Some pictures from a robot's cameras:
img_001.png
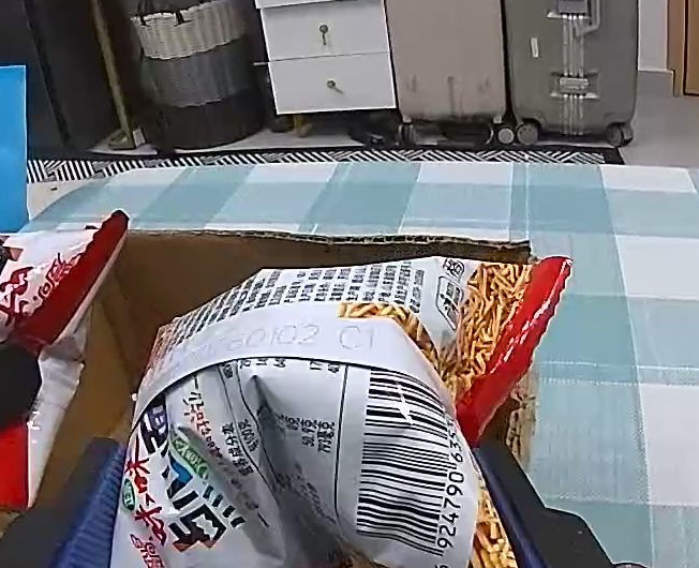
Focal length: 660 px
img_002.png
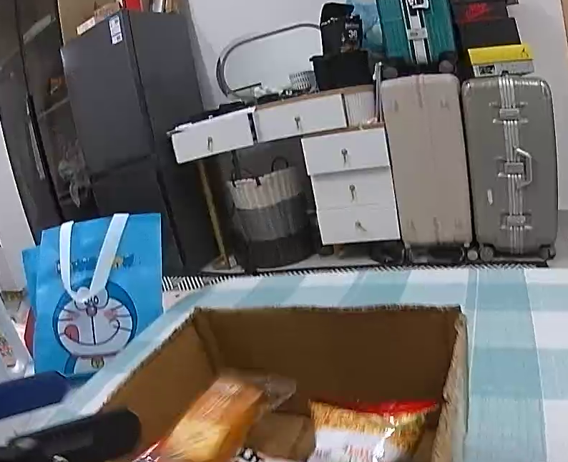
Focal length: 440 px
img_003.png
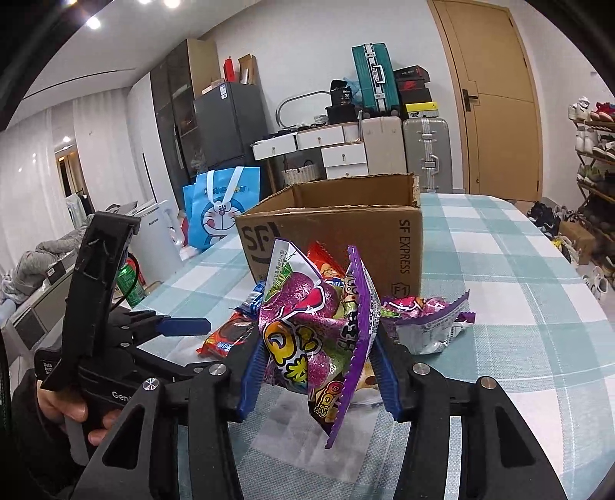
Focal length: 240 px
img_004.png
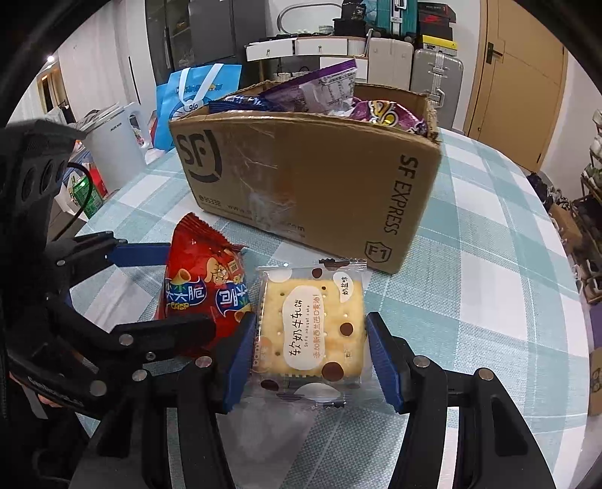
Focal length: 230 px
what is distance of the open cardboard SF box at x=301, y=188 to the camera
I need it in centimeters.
~14 cm

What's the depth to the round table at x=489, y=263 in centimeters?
~17 cm

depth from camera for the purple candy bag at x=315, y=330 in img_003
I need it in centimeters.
~10 cm

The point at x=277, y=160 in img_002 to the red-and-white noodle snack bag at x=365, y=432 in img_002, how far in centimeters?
~238 cm

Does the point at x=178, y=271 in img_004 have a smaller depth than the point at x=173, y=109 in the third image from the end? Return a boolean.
True

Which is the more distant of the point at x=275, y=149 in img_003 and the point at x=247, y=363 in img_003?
The point at x=275, y=149 in img_003

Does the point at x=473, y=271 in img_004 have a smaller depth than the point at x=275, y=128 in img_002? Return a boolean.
True

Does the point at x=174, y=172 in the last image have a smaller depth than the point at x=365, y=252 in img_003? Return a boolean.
False

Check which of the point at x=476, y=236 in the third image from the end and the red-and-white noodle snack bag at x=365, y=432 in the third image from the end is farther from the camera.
The point at x=476, y=236 in the third image from the end

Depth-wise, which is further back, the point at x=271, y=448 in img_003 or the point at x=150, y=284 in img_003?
The point at x=150, y=284 in img_003

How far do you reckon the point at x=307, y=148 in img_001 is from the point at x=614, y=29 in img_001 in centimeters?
~106 cm

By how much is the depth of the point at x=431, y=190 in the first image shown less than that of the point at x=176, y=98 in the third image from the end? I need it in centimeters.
223 cm

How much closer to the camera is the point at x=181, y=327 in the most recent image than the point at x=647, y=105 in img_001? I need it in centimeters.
218 cm

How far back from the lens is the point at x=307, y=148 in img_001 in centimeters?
~214 cm

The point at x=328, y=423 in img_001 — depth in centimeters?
~10 cm

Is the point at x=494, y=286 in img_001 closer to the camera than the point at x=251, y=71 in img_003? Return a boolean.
True

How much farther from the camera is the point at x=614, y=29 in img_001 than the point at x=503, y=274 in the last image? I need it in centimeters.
157 cm

